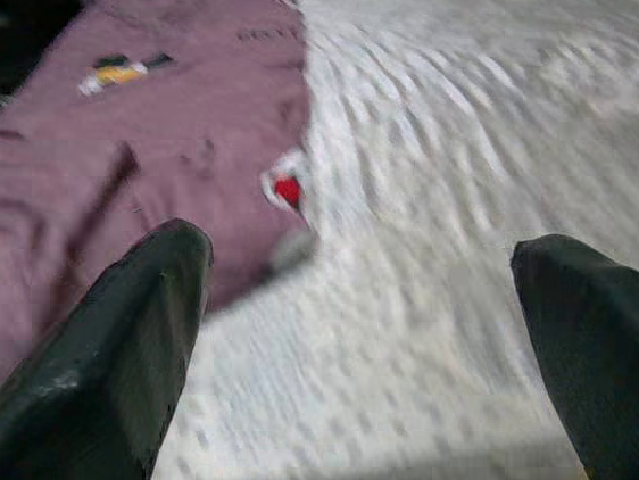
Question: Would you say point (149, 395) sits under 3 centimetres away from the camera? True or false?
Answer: False

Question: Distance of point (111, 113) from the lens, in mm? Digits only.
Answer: 568

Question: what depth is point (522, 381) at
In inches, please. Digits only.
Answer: 11.0

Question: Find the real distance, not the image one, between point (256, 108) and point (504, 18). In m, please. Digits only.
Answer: 0.488

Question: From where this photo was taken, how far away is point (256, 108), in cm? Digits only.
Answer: 52.7

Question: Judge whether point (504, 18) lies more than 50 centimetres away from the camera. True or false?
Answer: True

